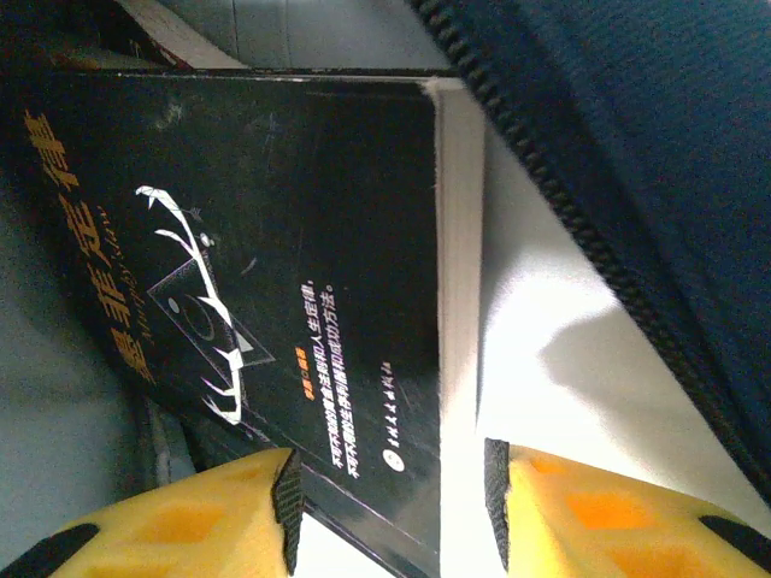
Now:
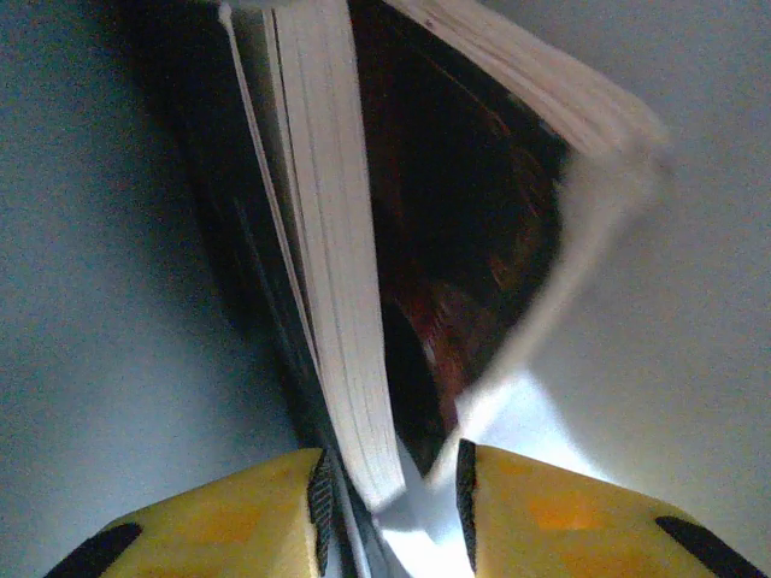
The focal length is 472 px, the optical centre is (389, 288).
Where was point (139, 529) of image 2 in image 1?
on the gripper
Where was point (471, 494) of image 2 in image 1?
on the gripper
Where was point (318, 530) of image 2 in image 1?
on the gripper
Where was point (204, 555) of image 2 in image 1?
on the gripper
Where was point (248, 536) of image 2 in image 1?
on the gripper
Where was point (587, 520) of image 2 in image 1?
on the gripper
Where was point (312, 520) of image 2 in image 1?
on the gripper
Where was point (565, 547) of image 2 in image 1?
on the gripper
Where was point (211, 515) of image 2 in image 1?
on the gripper
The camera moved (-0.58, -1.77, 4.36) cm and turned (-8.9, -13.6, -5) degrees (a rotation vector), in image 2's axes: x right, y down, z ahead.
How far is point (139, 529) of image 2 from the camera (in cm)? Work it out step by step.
Same point in image 1: it moves with the camera, so can't triangulate
Depth ≈ 6.2 cm
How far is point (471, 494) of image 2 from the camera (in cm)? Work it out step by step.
Same point in image 1: it moves with the camera, so can't triangulate
Depth ≈ 8.3 cm
